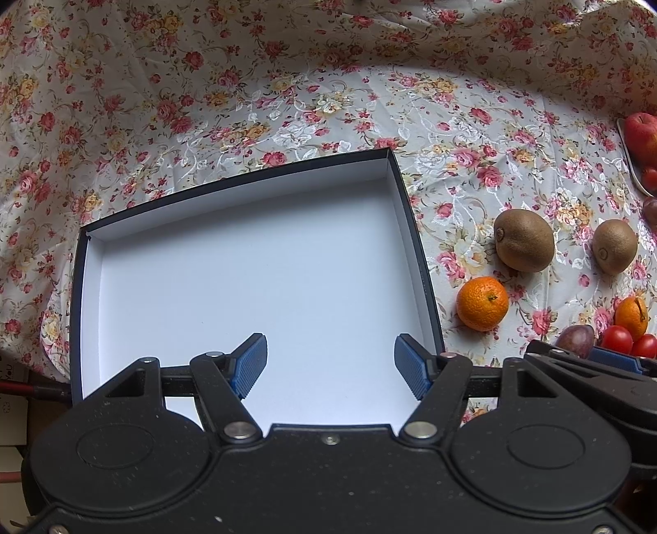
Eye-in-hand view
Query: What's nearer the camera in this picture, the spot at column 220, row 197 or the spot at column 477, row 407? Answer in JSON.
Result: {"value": "spot at column 477, row 407"}
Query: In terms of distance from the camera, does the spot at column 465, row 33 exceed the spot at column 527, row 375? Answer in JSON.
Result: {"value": true}
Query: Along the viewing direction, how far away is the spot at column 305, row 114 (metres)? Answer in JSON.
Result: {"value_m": 0.312}
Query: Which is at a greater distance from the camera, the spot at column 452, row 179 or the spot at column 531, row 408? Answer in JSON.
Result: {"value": "spot at column 452, row 179"}
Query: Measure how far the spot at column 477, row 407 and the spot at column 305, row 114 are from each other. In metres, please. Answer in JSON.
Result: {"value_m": 0.330}
